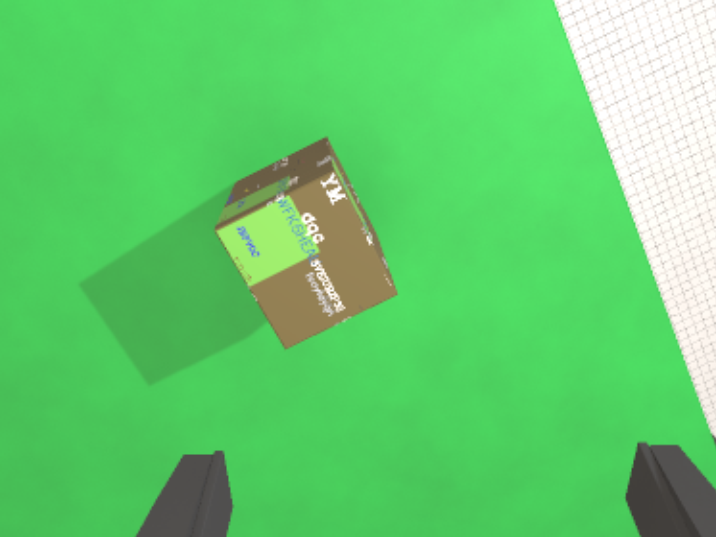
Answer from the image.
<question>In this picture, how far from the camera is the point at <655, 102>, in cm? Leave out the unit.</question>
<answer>129.2</answer>
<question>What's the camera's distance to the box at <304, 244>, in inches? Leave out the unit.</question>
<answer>11.9</answer>
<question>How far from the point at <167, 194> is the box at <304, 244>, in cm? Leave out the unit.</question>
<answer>12.5</answer>
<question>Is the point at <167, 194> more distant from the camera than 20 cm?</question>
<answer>Yes</answer>
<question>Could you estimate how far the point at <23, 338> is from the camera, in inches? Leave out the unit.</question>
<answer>16.3</answer>
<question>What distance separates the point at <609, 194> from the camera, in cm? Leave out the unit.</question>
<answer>41.0</answer>
